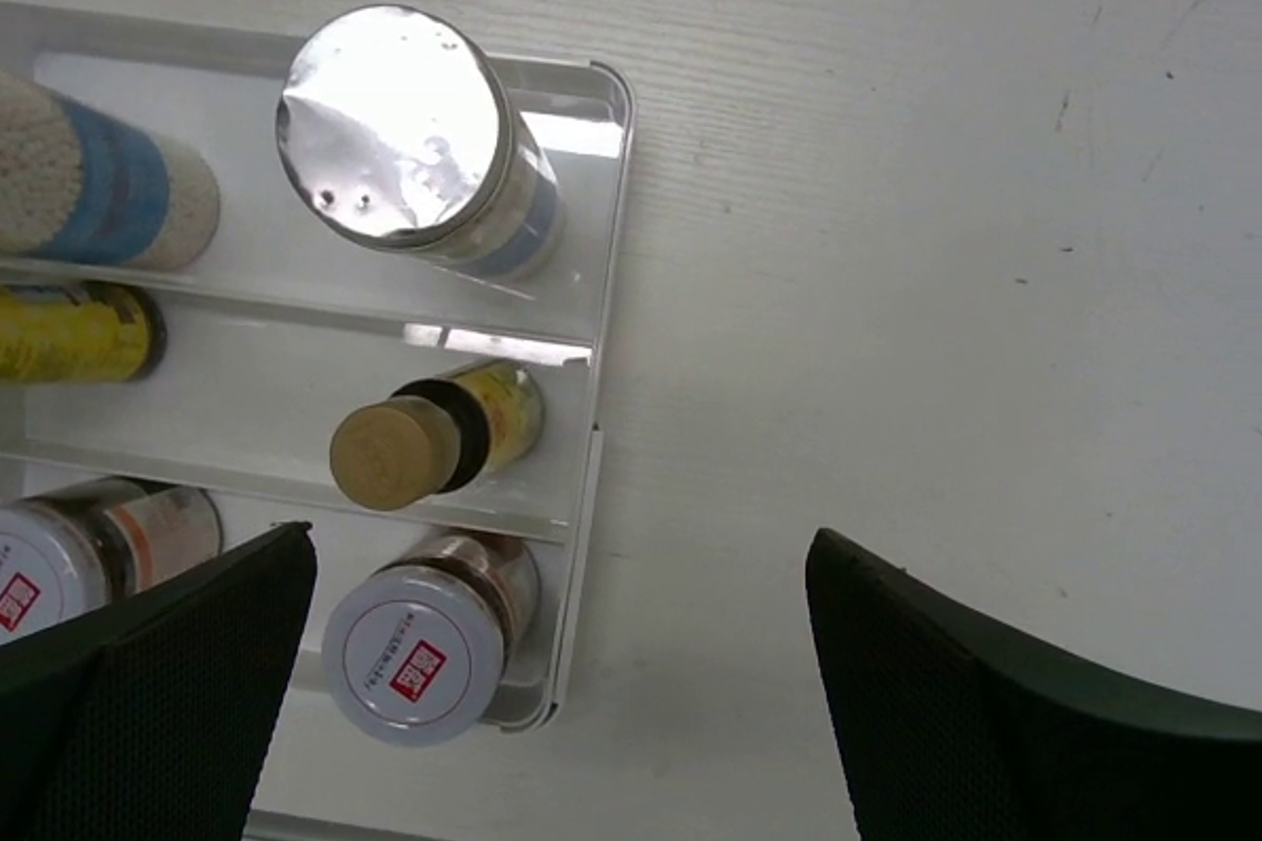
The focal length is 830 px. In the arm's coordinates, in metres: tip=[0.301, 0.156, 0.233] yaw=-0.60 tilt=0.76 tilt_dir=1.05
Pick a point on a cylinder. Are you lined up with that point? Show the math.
Cylinder: at (402, 125)
Spot straight below the gripper: (616, 428)
Error right in the picture: about -0.046 m
Error up in the picture: about 0.090 m
Picture right, in the arm's axes = (cos(yaw), sin(yaw)) = (cos(-0.60), sin(-0.60)) = (0.825, -0.565)
Picture up, in the arm's axes = (-sin(yaw), cos(yaw)) = (0.565, 0.825)
Move = error right * picture right + error up * picture up = -0.046 * (0.825, -0.565) + 0.090 * (0.565, 0.825) = (0.013, 0.100) m
Goal = tip + move = (0.301, 0.156) + (0.013, 0.100) = (0.314, 0.256) m
Length of the move = sqrt(0.013^2 + 0.100^2) = 0.101 m
Lined up (within 0.02 m)? 0.101 >= 0.02, so no
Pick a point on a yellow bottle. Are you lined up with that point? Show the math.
Yellow bottle: at (413, 444)
Spot straight below the gripper: (616, 428)
Error right in the picture: about -0.045 m
Error up in the picture: about 0.011 m
Picture right, in the arm's axes = (cos(yaw), sin(yaw)) = (cos(-0.60), sin(-0.60)) = (0.825, -0.565)
Picture up, in the arm's axes = (-sin(yaw), cos(yaw)) = (0.565, 0.825)
Move = error right * picture right + error up * picture up = -0.045 * (0.825, -0.565) + 0.011 * (0.565, 0.825) = (-0.031, 0.034) m
Goal = tip + move = (0.301, 0.156) + (-0.031, 0.034) = (0.270, 0.190) m
Length of the move = sqrt((-0.031)^2 + 0.034^2) = 0.046 m
Lined up (within 0.02 m)? 0.046 >= 0.02, so no
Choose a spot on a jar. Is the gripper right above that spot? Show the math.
Jar: at (413, 653)
Spot straight below the gripper: (616, 428)
Error right in the picture: about -0.063 m
Error up in the picture: about -0.067 m
Picture right, in the arm's axes = (cos(yaw), sin(yaw)) = (cos(-0.60), sin(-0.60)) = (0.825, -0.565)
Picture up, in the arm's axes = (-sin(yaw), cos(yaw)) = (0.565, 0.825)
Move = error right * picture right + error up * picture up = -0.063 * (0.825, -0.565) + (-0.067) * (0.565, 0.825) = (-0.090, -0.020) m
Goal = tip + move = (0.301, 0.156) + (-0.090, -0.020) = (0.211, 0.136) m
Length of the move = sqrt((-0.090)^2 + (-0.020)^2) = 0.092 m
Lined up (within 0.02 m)? 0.092 >= 0.02, so no
